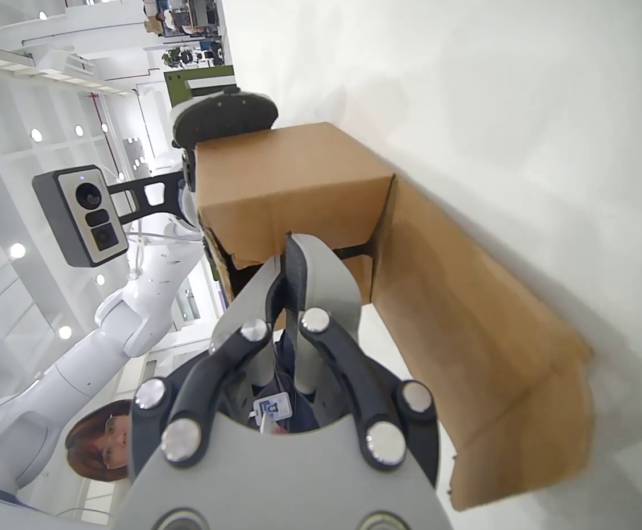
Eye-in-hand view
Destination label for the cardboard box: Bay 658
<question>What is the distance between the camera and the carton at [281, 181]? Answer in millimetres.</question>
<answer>103mm.</answer>
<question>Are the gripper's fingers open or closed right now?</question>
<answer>Closed, or very nearly so.</answer>
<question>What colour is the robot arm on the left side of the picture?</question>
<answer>The robot arm on the left is white.</answer>
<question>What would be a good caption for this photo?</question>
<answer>A robot gripper reaches toward an open cardboard box in a bright white room, with another robot arm and a person nearby.</answer>
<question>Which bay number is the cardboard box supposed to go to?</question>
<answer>The cardboard box should go to Bay 658.</answer>
